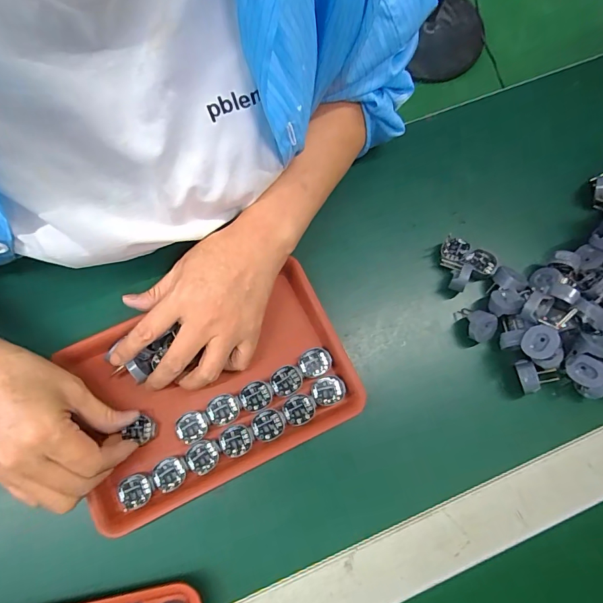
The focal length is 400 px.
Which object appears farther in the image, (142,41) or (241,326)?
(241,326)

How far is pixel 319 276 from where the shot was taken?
38.8cm

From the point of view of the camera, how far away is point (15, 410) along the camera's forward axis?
9.85 inches

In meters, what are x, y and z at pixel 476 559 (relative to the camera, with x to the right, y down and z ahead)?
(0.143, 0.212, 0.335)

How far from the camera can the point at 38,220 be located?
258 millimetres

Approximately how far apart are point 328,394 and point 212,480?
0.392 ft

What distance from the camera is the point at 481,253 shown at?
1.288ft

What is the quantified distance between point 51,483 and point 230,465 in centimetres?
12.9

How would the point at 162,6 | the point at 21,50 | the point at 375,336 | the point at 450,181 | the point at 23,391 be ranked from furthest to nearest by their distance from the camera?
the point at 450,181, the point at 375,336, the point at 23,391, the point at 162,6, the point at 21,50

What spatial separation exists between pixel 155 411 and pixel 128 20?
0.281 m

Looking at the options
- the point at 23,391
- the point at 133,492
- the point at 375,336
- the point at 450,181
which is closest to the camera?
the point at 23,391

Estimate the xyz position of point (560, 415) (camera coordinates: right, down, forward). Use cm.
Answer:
(23.2, 10.2, 36.9)

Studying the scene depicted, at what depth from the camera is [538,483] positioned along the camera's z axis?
347 millimetres

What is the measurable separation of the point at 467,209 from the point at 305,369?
0.236 m

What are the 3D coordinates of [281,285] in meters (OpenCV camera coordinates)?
(-0.019, -0.015, 0.380)

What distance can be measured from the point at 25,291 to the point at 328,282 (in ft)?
0.941

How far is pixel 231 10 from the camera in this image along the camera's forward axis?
22.5cm

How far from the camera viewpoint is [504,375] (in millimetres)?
379

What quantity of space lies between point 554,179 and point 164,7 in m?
0.434

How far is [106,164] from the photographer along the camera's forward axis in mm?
247

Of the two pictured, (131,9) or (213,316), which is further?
(213,316)

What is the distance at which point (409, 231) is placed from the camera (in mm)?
413

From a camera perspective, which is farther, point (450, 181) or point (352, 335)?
point (450, 181)
